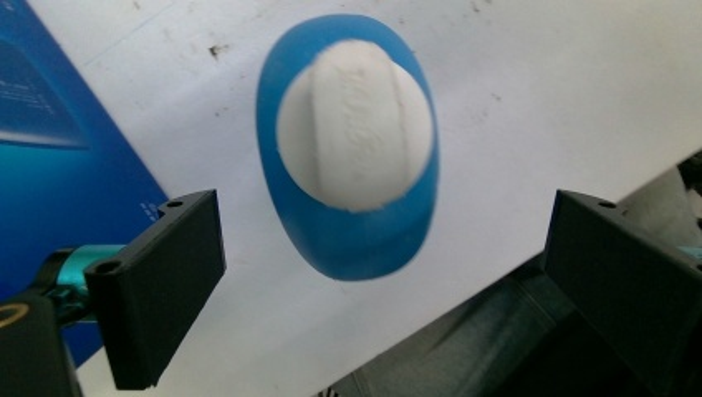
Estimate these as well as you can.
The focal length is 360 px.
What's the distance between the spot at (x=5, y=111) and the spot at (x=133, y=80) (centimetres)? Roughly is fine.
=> roughly 9 cm
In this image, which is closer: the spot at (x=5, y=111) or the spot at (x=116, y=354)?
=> the spot at (x=116, y=354)
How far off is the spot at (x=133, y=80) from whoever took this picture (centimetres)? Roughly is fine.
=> roughly 25 cm
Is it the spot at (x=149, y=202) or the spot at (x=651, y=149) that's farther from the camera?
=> the spot at (x=651, y=149)
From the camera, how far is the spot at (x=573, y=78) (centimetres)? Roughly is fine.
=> roughly 27 cm
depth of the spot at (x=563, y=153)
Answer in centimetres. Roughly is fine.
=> roughly 27 cm
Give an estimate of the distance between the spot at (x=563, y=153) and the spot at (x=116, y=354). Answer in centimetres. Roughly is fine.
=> roughly 30 cm
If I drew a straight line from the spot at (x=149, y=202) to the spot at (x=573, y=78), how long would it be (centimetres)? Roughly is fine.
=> roughly 31 cm
